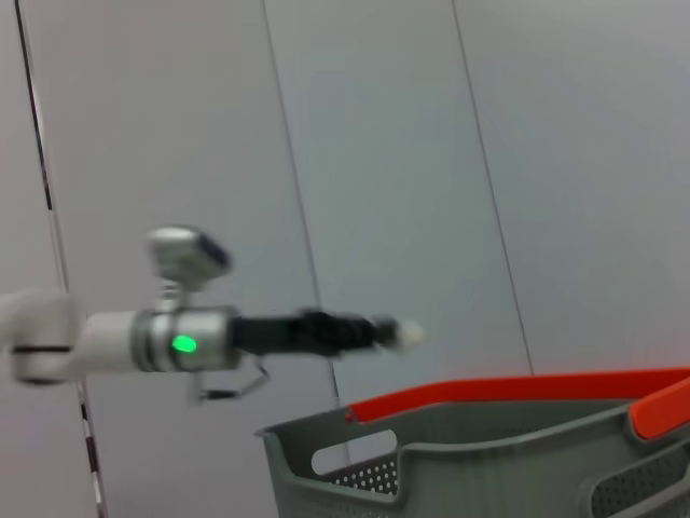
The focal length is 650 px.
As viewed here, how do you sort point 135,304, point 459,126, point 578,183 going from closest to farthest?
point 578,183 < point 459,126 < point 135,304

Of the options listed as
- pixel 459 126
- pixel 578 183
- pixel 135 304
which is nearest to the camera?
pixel 578 183

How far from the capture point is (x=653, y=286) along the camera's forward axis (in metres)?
0.587

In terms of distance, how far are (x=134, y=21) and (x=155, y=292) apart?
397 millimetres

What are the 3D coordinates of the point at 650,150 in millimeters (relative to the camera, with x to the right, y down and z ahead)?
(262, -97, 578)

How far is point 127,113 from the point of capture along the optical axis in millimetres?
921

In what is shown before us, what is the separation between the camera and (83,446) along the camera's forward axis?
81.1 cm

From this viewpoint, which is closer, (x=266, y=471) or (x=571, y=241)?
(x=571, y=241)

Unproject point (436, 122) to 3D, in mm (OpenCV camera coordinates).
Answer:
(103, -168, 794)

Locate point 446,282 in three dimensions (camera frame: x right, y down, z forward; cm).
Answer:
(11.7, 2.6, 80.0)

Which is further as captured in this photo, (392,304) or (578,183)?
(392,304)

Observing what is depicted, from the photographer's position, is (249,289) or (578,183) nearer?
(578,183)

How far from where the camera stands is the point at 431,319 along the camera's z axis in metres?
0.825

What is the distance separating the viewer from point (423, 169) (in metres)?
0.818

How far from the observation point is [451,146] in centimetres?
77.7

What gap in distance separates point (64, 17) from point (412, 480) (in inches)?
31.53

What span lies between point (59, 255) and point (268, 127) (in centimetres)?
36.7

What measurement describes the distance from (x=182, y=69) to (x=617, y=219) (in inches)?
26.10

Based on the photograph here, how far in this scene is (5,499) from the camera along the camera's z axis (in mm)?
759

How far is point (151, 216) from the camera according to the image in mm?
909

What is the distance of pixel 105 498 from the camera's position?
81.1cm

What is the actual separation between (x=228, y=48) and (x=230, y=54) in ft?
0.035

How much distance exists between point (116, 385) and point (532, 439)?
2.025ft
